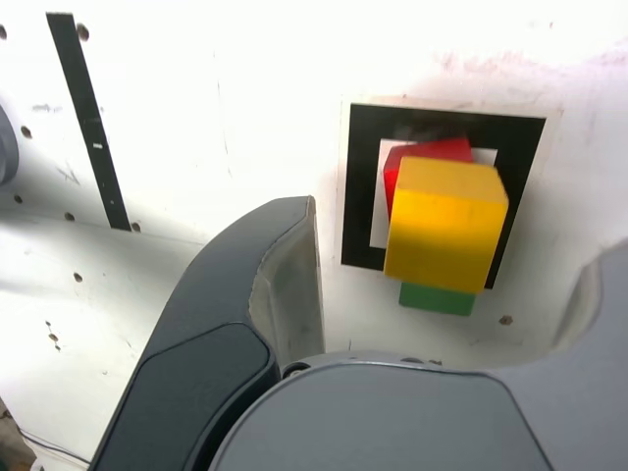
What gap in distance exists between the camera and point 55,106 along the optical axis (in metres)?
0.263

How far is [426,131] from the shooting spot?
0.671ft

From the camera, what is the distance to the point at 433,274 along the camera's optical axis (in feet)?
0.504

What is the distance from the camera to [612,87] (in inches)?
6.82

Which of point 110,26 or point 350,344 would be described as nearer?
point 110,26

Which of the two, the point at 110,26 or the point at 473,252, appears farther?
the point at 110,26

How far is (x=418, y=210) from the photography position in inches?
5.60

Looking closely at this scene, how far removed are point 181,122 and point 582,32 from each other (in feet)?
0.708

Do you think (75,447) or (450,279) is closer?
(450,279)

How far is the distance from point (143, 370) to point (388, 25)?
0.185 metres

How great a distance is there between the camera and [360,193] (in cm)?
23.3

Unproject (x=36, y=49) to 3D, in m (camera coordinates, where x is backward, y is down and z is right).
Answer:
(-0.245, -0.120, -0.177)

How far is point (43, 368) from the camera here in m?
0.457

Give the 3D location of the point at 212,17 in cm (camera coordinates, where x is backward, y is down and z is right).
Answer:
(-20.6, -11.8, -5.3)

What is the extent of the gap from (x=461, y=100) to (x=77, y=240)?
315 millimetres

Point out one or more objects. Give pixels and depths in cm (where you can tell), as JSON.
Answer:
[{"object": "yellow cube", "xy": [444, 224], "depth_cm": 14.2}, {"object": "green cube", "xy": [437, 299]}, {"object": "red cube", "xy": [426, 152]}]

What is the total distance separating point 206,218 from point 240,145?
0.064m

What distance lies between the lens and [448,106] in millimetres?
195
